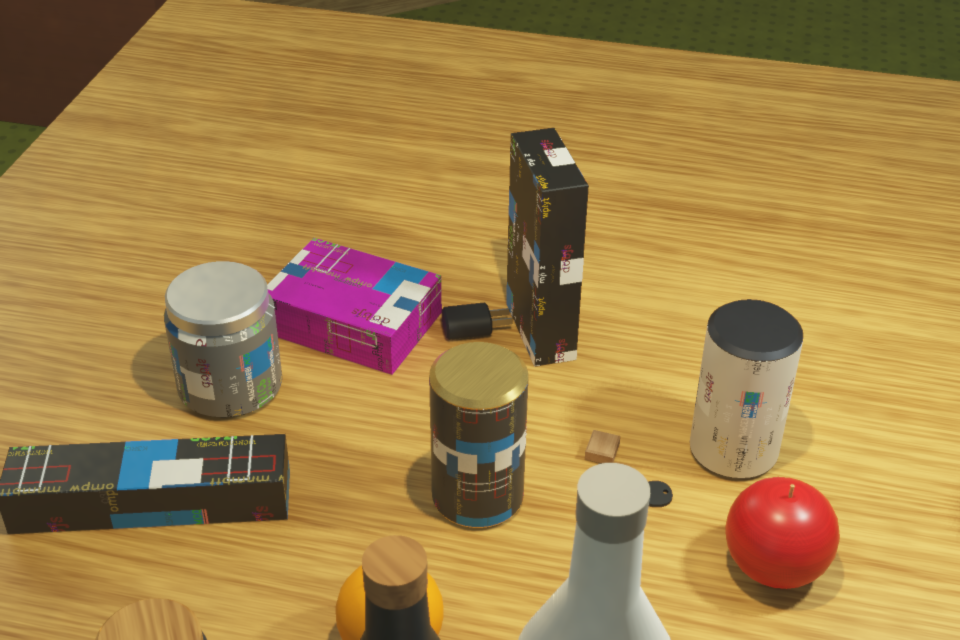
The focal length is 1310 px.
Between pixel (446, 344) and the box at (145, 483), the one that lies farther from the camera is pixel (446, 344).
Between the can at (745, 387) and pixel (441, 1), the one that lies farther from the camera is pixel (441, 1).
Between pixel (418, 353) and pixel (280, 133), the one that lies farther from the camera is pixel (280, 133).
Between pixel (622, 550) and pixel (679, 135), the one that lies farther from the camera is pixel (679, 135).
